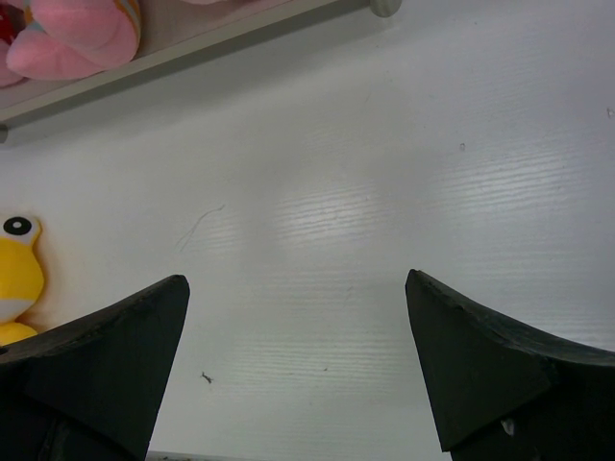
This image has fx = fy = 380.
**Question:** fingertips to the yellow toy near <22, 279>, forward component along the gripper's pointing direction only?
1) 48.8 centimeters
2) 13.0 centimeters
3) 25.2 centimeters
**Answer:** 2

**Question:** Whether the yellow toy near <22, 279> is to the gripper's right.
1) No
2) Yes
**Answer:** 1

